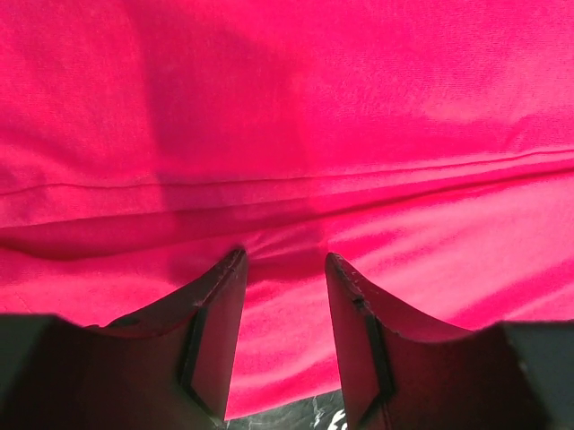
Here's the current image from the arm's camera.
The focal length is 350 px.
Compute the depth of the spot at (207, 165) in camera coordinates. Roughly is fine. Answer in a sentence. -> That's 0.13 m.
Compute the depth of the spot at (479, 254) in camera coordinates. Roughly is fine. Answer in a sentence. -> That's 0.18 m.
Compute the depth of the spot at (324, 290) in camera coordinates. Roughly is fine. Answer in a sentence. -> That's 0.17 m.
Compute the depth of the spot at (517, 158) in camera coordinates. Roughly is fine. Answer in a sentence. -> That's 0.16 m.
Compute the depth of the spot at (158, 108) in camera coordinates. Roughly is fine. Answer in a sentence. -> That's 0.12 m.
Compute the depth of the spot at (8, 193) in camera coordinates. Roughly is fine. Answer in a sentence. -> That's 0.12 m.
Please report the distance between the lens and the spot at (134, 42). Roughly is fine. Answer in a sentence. -> I'd say 0.11 m.
